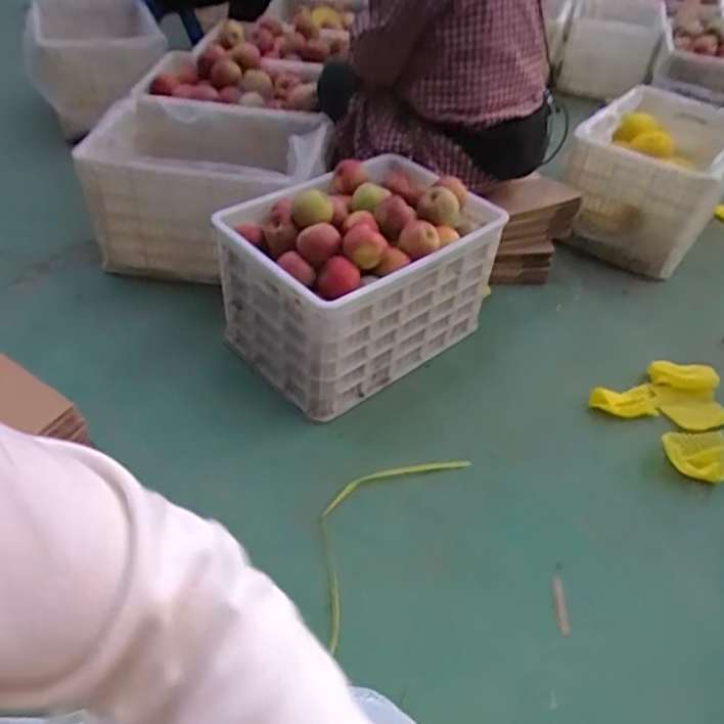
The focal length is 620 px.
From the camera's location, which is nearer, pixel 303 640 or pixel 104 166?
pixel 303 640

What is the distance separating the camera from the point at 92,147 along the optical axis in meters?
1.308

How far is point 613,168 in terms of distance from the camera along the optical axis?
1.549 metres

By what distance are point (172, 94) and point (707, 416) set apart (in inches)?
62.20

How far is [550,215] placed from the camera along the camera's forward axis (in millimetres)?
1501

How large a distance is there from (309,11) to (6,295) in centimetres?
150.3

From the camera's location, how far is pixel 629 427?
1.215 m

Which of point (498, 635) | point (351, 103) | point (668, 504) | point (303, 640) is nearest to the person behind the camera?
point (303, 640)

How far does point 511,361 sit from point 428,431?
0.928 ft

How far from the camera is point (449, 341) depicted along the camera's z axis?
4.498 feet

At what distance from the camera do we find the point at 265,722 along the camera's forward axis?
25.3cm

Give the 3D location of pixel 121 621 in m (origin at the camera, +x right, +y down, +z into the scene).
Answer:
(-0.093, 0.100, 0.240)

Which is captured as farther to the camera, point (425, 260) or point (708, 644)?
point (425, 260)

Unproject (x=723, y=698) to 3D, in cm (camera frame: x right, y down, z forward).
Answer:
(50.9, 47.4, 87.2)

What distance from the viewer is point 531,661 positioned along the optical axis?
88.5 centimetres

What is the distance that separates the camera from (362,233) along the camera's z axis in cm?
108.7

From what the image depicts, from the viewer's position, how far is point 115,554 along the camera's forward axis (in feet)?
0.792

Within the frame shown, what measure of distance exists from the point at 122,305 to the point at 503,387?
3.021 feet

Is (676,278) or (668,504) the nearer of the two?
(668,504)

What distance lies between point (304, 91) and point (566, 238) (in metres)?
0.868

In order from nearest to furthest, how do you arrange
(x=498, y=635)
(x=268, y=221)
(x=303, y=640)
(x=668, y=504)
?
(x=303, y=640), (x=498, y=635), (x=668, y=504), (x=268, y=221)

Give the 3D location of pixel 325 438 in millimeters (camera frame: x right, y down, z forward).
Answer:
(-68, 143, 1166)

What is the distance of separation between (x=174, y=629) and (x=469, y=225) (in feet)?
3.761
